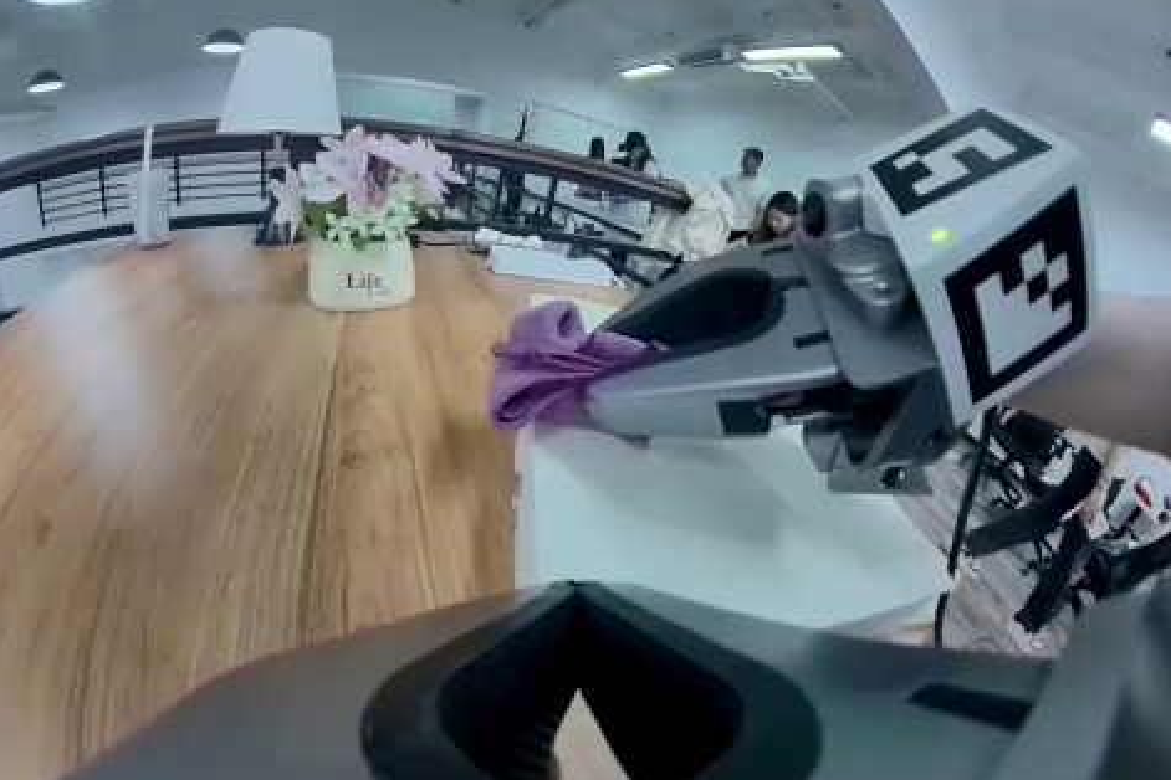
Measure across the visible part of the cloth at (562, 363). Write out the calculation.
Physical size ~ 7.1 cm
Opposite edges: (493, 363), (647, 363)
Size in the image = 647 - 493 = 154 px
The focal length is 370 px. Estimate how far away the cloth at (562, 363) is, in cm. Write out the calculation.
Depth = focal length * physical size / size in the image = 370 * 7.1 / 154 = 17.1 cm
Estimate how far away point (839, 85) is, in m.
2.874
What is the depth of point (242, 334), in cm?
30.2
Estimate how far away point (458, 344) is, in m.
0.377
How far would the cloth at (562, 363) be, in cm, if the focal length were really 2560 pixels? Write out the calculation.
Depth = focal length * physical size / size in the image = 2560 * 7.1 / 154 = 118.0 cm
